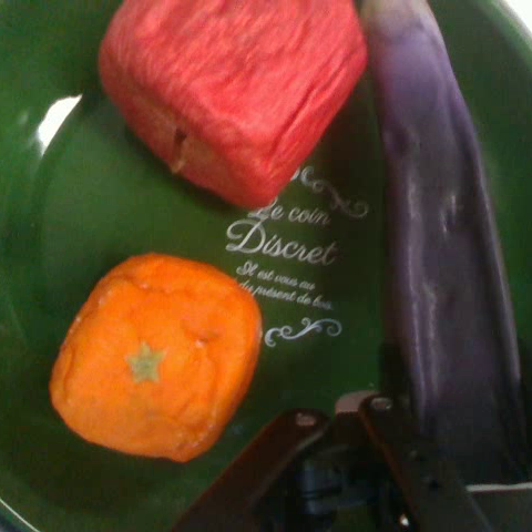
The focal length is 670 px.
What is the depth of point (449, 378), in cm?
15.9
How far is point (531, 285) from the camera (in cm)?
25.4
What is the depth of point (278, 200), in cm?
24.5
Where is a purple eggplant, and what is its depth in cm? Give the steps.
Location: (442, 244)
Edge pixels: (388, 246), (496, 234)
Size in pixels = sqrt((496 - 388)**2 + (246 - 234)**2) = 109 px
Actual size ~ 2.8 cm
Distance from the camera = focal length * actual size / size in pixels = 670 * 2.8 / 109 = 17.2 cm
